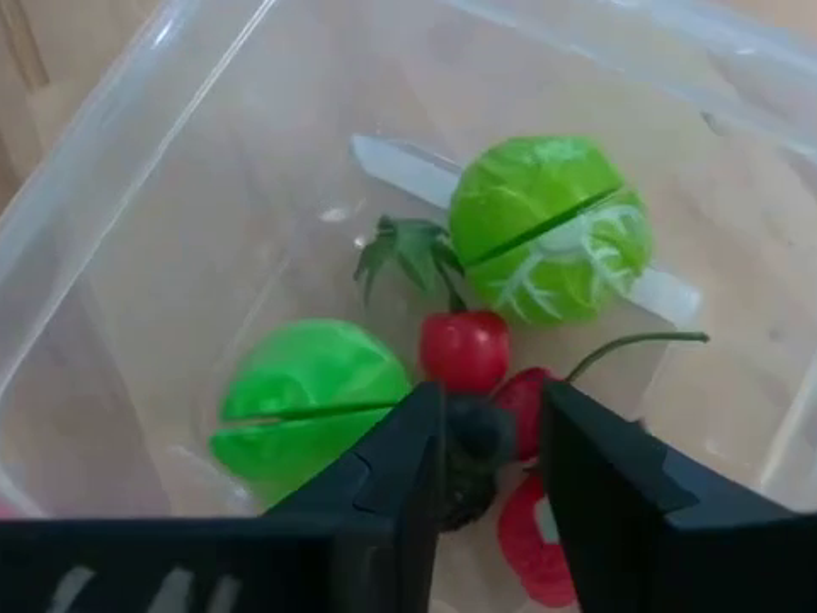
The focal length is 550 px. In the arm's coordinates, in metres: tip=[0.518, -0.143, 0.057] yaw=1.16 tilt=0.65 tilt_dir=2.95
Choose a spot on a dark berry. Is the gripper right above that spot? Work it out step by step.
Dark berry: at (475, 433)
Where the gripper would land: (502, 411)
Gap right in the picture ≈ -0.007 m
Gap up in the picture ≈ -0.005 m
Picture right, in the arm's axes = (cos(yaw), sin(yaw)) = (cos(1.16), sin(1.16)) = (0.399, 0.917)
Picture up, in the arm's axes = (-sin(yaw), cos(yaw)) = (-0.917, 0.399)
Move = gap right × picture right + gap up × picture up = -0.007 × (0.399, 0.917) + (-0.005) × (-0.917, 0.399) = (0.002, -0.008) m
Target = tip + move = (0.518, -0.143) + (0.002, -0.008) = (0.520, -0.151) m
Length of the move = √(0.002² + (-0.008)²) = 0.008 m
Lined up (within 0.02 m)? 0.008 < 0.02, so yes
